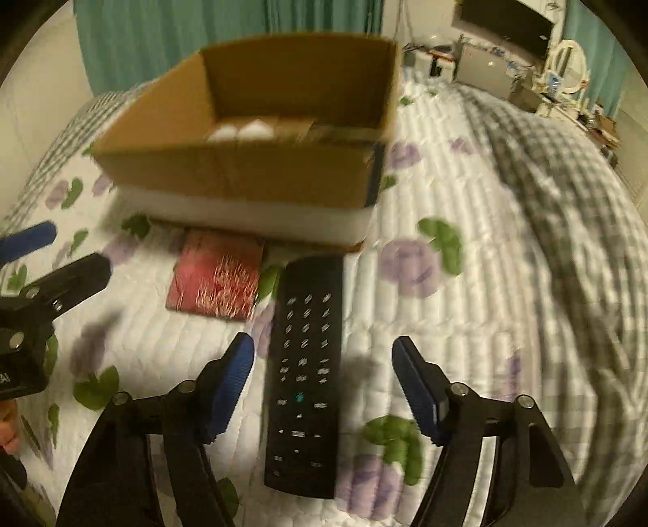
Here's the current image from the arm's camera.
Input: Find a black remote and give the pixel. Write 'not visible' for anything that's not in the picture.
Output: [306, 372]
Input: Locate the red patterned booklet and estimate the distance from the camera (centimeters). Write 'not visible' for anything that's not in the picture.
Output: [218, 279], 17.0 centimeters
